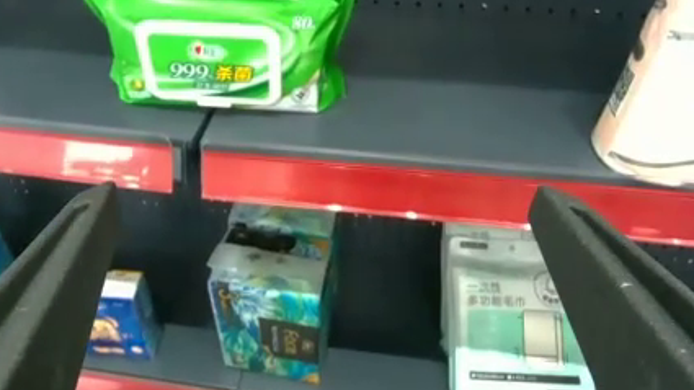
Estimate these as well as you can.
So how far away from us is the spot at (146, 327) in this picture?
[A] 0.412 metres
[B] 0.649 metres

B

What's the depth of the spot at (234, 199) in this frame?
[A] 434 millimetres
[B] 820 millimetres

A

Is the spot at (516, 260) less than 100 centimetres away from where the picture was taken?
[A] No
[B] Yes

B

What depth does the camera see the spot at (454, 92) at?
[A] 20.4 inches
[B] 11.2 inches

A

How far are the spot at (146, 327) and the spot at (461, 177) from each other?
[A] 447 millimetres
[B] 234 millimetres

A

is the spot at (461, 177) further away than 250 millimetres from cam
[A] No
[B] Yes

B

